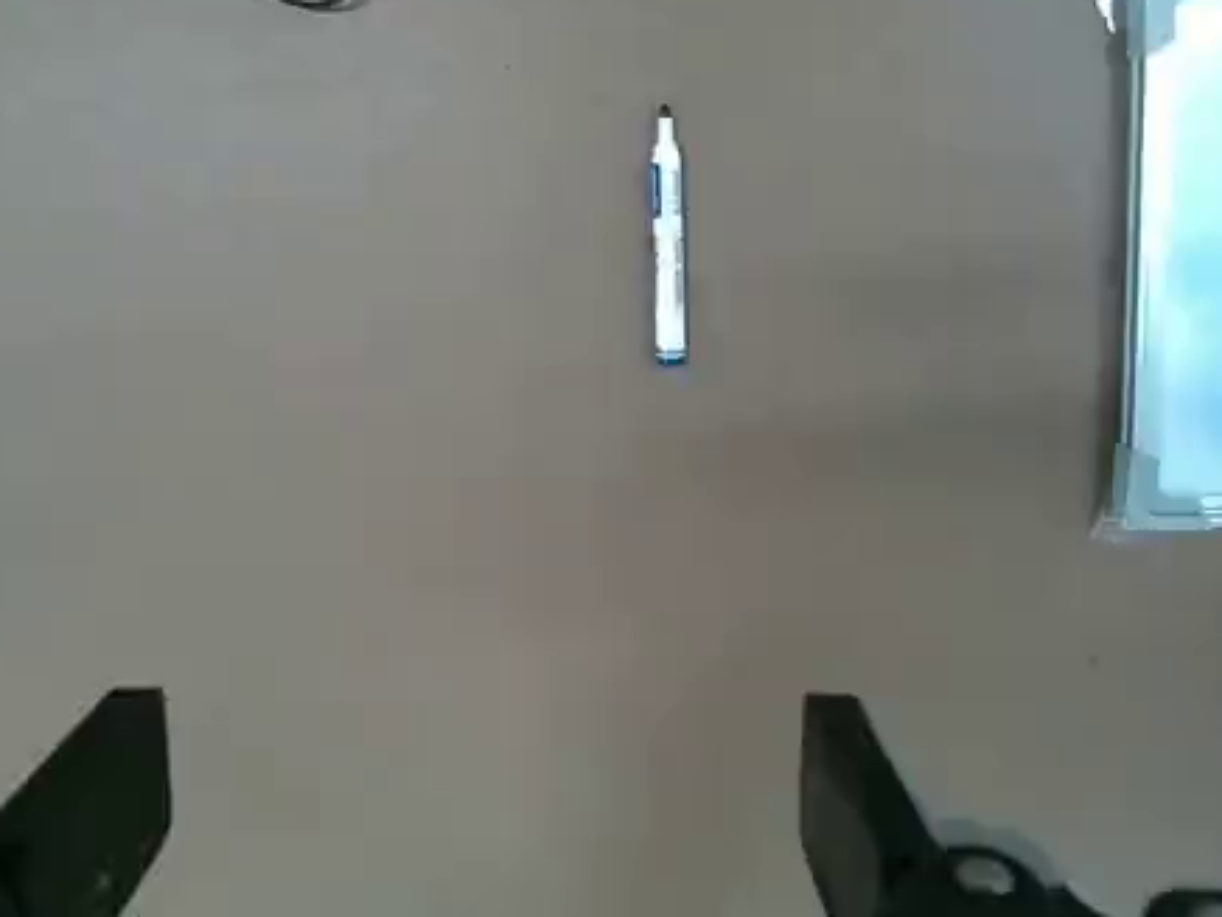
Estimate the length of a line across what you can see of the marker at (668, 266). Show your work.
Real span ≈ 13.6 cm
Edge pixels: (665, 105), (671, 363)
Apparent span = √((671 − 665)² + (363 − 105)²) = 258 px
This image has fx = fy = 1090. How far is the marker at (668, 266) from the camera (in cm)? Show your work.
Distance = focal length × real span ÷ apparent span = 1090 × 13.6 ÷ 258 = 57.5 cm
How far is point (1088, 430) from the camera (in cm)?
58.5
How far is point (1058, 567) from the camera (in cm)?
59.8
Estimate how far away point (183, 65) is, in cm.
58.2
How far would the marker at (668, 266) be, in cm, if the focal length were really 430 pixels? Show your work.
Distance = focal length × real span ÷ apparent span = 430 × 13.6 ÷ 258 = 22.7 cm
